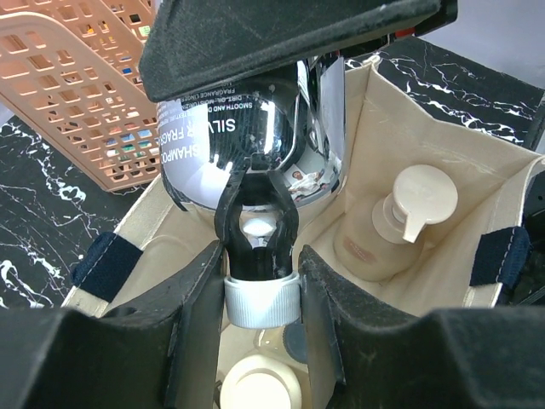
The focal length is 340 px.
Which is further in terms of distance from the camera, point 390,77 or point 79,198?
point 390,77

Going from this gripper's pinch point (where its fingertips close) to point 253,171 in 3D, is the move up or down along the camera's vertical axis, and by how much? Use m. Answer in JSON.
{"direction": "up", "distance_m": 0.031}

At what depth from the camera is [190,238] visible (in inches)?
10.70

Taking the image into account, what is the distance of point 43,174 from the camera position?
492 millimetres

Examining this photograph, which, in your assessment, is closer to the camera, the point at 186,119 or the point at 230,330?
the point at 186,119

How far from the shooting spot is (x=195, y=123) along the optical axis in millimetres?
116

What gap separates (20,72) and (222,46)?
27.0 centimetres

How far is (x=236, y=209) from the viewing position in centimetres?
11.7

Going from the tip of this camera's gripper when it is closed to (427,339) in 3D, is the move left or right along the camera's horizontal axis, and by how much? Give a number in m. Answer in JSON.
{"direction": "right", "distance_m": 0.019}

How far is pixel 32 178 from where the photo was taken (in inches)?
19.31

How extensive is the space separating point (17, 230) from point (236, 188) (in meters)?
0.488

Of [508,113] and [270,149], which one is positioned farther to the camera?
[508,113]

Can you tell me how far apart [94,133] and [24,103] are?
0.241 ft

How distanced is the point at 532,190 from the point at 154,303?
0.549 meters

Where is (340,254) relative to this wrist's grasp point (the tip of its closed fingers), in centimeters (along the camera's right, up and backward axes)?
(9.2, -3.9, -25.9)

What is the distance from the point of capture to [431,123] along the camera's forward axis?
234 millimetres

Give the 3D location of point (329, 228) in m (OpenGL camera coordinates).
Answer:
(0.086, -0.029, -0.450)

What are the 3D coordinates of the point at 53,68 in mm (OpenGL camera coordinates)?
(-178, 115, -275)

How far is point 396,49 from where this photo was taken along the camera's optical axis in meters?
0.562

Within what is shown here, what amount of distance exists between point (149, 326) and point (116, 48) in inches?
15.48

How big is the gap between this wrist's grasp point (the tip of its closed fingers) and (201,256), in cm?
3.6

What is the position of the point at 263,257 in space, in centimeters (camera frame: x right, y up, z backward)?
(-0.1, -1.8, -12.0)

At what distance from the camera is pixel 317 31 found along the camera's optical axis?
3.21 inches

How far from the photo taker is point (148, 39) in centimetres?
9.7

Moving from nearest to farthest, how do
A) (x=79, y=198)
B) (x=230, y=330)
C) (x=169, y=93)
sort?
(x=169, y=93)
(x=230, y=330)
(x=79, y=198)

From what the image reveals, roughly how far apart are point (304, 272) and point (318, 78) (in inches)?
2.68

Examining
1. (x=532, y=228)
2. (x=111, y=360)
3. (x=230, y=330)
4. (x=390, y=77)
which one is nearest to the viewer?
(x=111, y=360)
